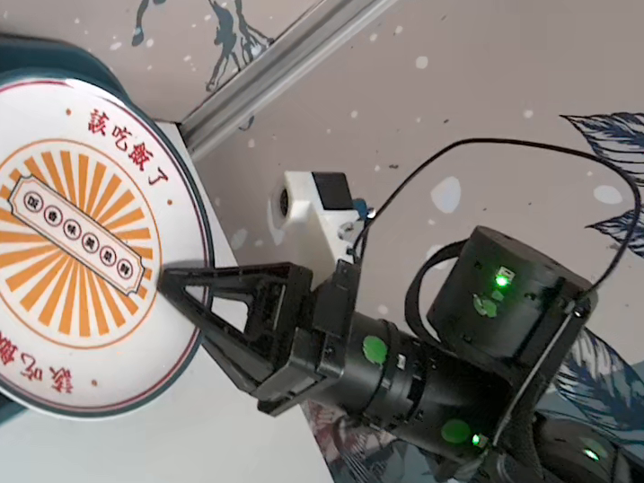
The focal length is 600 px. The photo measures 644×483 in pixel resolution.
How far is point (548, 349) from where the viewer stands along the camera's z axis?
1.165 feet

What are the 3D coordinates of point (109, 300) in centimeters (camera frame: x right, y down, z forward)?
(-12.0, 3.1, 32.3)

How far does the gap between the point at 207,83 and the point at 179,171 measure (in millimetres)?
376

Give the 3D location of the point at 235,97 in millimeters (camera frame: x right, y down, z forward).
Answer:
(-113, -171, 762)

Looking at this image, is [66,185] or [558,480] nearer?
[66,185]

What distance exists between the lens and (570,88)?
2.047 ft

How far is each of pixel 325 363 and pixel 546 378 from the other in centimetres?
11.7

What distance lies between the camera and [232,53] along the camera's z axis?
0.699 m

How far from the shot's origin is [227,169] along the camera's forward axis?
0.797 m

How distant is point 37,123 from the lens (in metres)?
0.309

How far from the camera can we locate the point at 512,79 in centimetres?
64.5

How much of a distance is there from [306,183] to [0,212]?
19.7 cm

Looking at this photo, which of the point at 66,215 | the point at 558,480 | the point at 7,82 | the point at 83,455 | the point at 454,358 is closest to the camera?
the point at 7,82

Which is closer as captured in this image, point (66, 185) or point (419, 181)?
point (66, 185)

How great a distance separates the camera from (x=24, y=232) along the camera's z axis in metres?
0.291

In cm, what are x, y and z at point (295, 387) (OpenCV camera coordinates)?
(-1.8, 7.5, 34.4)

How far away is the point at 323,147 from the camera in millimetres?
735

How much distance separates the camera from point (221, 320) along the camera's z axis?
0.349m

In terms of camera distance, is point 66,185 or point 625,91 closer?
point 66,185

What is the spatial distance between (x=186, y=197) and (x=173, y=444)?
9.42 inches

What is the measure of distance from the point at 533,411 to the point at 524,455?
2.2 cm

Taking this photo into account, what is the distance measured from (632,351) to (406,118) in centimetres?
28.7

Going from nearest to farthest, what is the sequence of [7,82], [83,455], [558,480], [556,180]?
[7,82] → [558,480] → [83,455] → [556,180]
